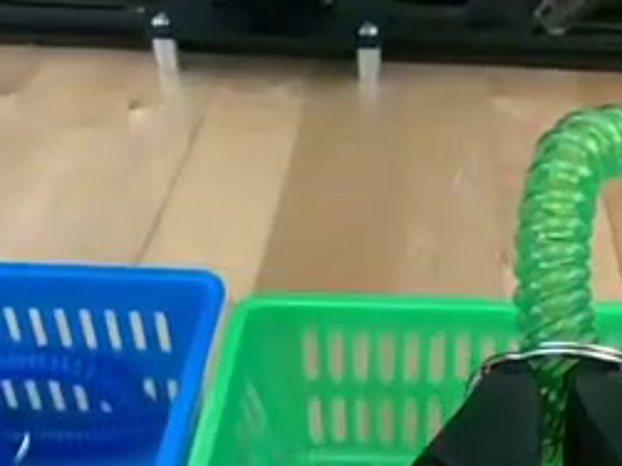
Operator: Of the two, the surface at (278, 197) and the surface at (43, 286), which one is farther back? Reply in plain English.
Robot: The surface at (278, 197), by depth.
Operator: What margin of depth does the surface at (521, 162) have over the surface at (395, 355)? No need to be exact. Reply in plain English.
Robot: My estimate is 14 cm.
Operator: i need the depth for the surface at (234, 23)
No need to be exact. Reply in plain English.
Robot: 42 cm.
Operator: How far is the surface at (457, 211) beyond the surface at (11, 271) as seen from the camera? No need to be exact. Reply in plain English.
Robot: Around 10 cm, I think.
